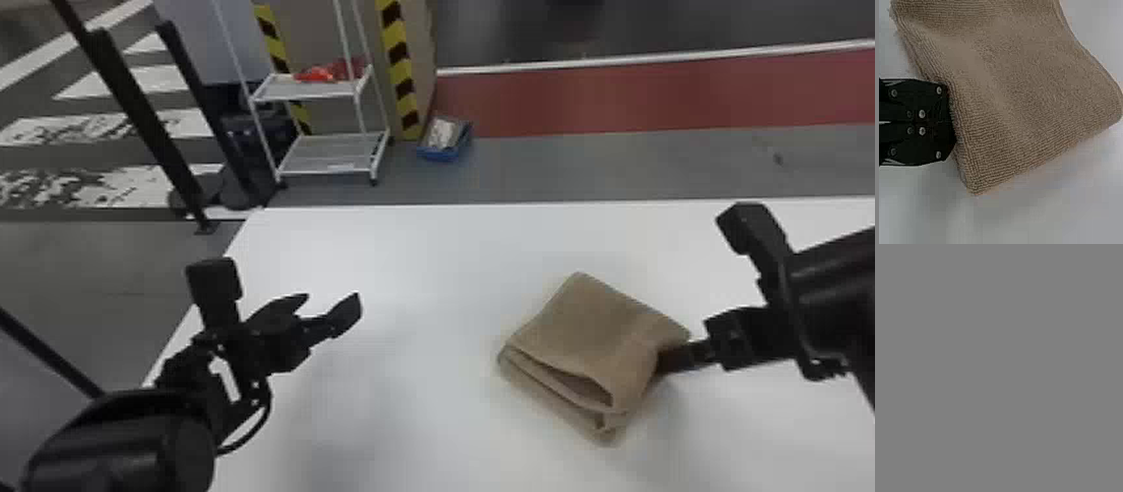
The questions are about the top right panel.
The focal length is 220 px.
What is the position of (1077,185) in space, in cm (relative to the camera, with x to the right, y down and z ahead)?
(7.9, 6.5, 21.7)

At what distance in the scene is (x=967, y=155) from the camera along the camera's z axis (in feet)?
0.626

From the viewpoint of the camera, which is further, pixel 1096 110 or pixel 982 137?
pixel 1096 110

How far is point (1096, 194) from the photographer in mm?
215

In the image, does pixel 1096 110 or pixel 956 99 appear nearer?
pixel 956 99

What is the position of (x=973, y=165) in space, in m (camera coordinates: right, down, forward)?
(-0.022, 0.036, 0.191)

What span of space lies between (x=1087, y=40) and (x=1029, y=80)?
12.2cm

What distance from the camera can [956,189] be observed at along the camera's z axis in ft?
0.675

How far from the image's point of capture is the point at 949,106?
0.638ft

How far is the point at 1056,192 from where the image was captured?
0.701 ft

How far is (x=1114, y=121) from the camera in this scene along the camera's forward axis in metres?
0.238

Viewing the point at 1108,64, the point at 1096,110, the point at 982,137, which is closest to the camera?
the point at 982,137

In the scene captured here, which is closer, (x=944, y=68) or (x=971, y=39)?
(x=944, y=68)

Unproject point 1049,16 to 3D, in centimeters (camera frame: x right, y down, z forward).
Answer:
(6.4, -14.0, 28.5)

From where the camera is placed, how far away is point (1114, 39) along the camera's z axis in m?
0.300

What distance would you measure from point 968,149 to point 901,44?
0.135 meters

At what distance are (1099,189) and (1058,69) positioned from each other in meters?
0.141

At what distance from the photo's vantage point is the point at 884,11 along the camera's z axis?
25.3cm

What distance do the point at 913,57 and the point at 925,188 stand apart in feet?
0.412

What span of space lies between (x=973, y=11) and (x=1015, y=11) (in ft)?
0.175

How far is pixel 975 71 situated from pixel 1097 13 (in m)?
0.224

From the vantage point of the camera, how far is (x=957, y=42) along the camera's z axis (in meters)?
0.246

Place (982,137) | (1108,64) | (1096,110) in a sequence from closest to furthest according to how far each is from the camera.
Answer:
(982,137), (1096,110), (1108,64)
